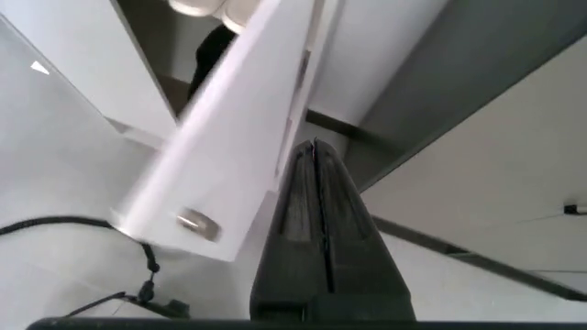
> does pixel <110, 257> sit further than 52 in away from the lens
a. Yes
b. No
b
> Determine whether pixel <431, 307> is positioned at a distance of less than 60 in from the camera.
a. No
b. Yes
b
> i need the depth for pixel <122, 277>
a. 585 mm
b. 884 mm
b
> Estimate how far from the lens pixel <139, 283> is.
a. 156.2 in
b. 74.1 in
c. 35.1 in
c
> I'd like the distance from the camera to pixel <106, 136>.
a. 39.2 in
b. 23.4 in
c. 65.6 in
a
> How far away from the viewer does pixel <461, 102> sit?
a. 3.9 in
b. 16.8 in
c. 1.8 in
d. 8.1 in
b
